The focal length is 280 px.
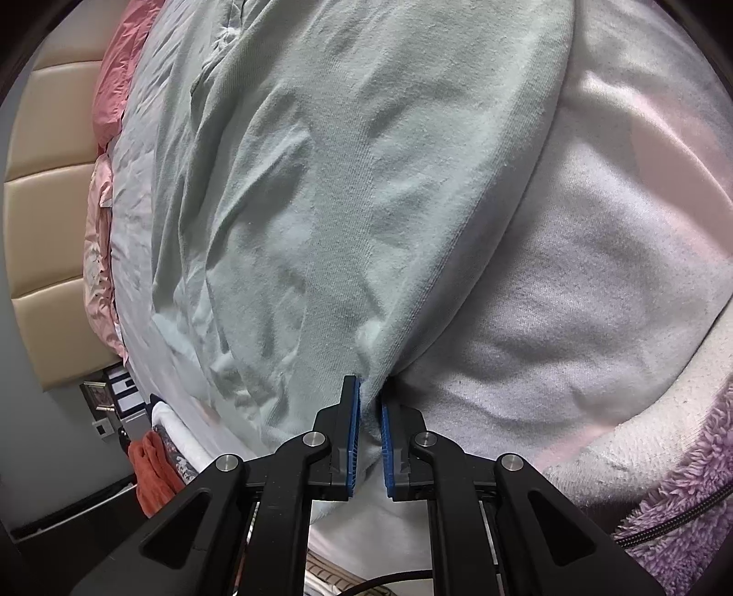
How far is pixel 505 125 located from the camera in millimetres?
67

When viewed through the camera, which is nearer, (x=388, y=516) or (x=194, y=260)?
(x=388, y=516)

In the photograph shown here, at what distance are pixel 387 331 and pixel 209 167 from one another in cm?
14.7

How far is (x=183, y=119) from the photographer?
0.552ft

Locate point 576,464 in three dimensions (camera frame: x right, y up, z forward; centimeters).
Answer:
(9.0, -6.6, 8.2)

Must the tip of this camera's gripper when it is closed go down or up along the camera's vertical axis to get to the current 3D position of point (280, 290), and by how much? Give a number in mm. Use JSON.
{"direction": "up", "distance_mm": 45}

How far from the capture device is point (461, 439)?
0.11m

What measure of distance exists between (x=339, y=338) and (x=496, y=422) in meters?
0.08

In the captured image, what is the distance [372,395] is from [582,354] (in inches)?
3.22

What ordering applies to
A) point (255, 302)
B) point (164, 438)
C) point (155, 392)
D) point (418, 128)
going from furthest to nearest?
point (155, 392) > point (164, 438) > point (255, 302) > point (418, 128)

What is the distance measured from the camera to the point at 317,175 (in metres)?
0.11

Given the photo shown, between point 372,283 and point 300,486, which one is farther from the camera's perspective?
point 372,283

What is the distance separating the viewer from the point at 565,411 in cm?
8.4

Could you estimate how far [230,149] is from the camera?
0.428 feet

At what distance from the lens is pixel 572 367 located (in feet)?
0.27

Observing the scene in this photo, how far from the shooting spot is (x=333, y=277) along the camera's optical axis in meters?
0.12

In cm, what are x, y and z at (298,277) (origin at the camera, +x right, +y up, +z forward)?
(-3.2, 1.5, 12.7)

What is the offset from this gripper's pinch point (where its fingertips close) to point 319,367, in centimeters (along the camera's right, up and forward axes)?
(-2.2, 0.7, 0.2)

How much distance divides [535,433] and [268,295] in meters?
0.14

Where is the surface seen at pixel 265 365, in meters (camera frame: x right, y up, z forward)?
(-0.056, -0.030, 0.147)

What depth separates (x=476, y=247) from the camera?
0.278 feet

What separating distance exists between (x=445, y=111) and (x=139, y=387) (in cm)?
107.8

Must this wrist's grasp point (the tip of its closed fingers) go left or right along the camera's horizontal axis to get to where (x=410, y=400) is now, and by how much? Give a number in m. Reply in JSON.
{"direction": "right", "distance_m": 0.019}

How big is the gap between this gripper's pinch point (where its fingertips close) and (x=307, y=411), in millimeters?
40

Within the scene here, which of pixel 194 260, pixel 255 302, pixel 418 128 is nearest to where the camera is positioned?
pixel 418 128

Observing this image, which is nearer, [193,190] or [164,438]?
[193,190]

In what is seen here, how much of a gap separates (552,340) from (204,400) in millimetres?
272
